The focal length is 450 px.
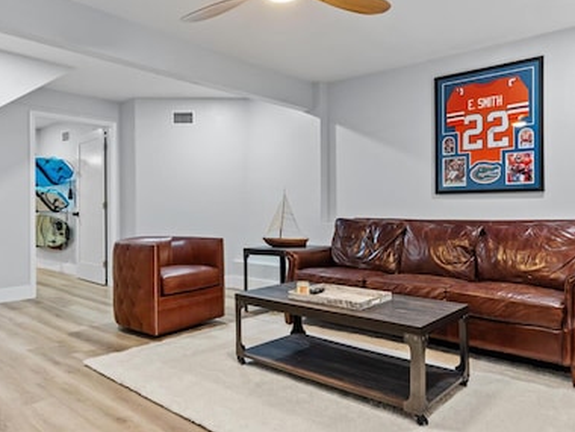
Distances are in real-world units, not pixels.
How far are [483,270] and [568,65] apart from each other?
1.70 metres

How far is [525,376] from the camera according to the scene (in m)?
2.80

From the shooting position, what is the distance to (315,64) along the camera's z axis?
4365mm

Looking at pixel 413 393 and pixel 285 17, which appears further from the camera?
pixel 285 17

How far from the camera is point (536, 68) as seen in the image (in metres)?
3.71

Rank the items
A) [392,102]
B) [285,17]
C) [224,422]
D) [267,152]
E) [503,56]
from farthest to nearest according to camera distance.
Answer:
[267,152] > [392,102] > [503,56] > [285,17] > [224,422]

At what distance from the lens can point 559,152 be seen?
12.0ft

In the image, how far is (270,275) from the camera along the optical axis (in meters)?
5.54

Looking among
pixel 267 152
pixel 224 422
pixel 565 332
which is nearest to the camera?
pixel 224 422

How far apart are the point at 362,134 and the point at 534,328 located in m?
2.60

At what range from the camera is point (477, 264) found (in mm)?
3575

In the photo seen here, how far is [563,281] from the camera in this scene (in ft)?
10.3

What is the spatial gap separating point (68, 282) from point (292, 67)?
407 centimetres

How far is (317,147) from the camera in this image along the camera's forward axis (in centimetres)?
522

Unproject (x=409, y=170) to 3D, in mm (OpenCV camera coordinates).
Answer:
(1169, -445, 4468)

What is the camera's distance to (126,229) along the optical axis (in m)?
5.76

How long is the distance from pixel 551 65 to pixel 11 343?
464 centimetres

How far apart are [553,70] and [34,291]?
5404 millimetres

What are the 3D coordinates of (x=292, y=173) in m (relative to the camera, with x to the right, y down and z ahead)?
(0.05, -0.51, 5.43)

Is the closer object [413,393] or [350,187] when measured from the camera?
[413,393]

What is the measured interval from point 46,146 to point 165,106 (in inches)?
129

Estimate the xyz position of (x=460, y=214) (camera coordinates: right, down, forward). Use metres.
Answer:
(1.55, -0.02, 4.19)

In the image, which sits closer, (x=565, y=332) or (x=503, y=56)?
(x=565, y=332)
